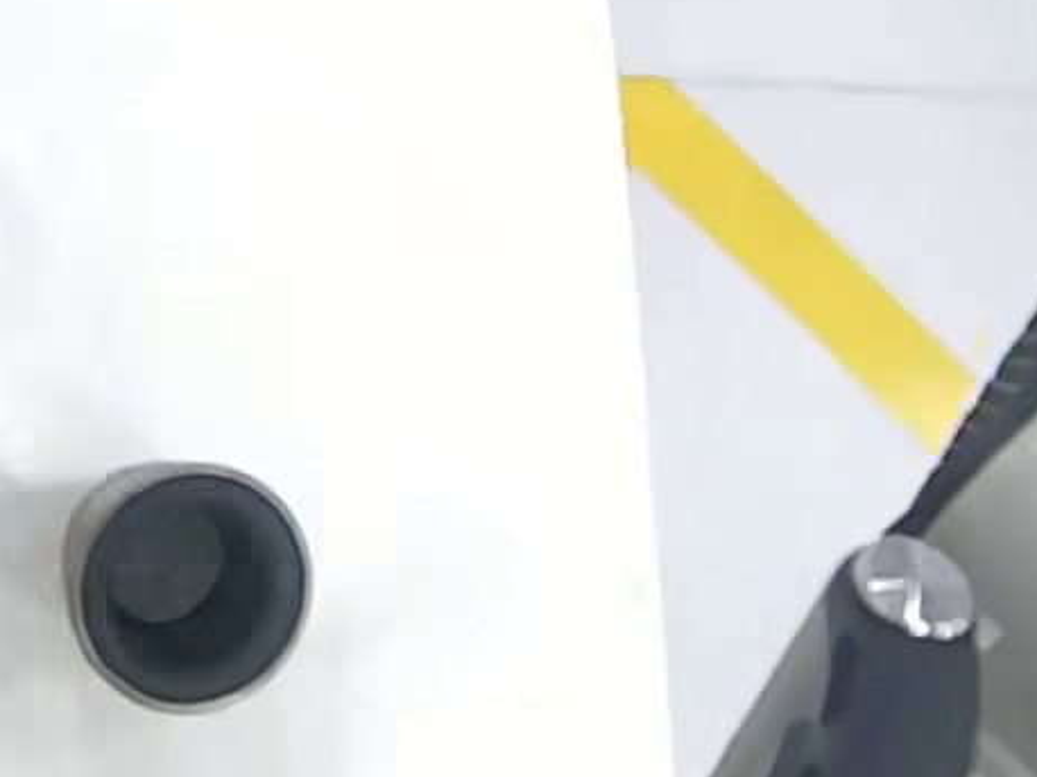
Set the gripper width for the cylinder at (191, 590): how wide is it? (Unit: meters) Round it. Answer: 0.05 meters.
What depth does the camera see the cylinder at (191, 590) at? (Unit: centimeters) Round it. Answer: 24 centimeters.
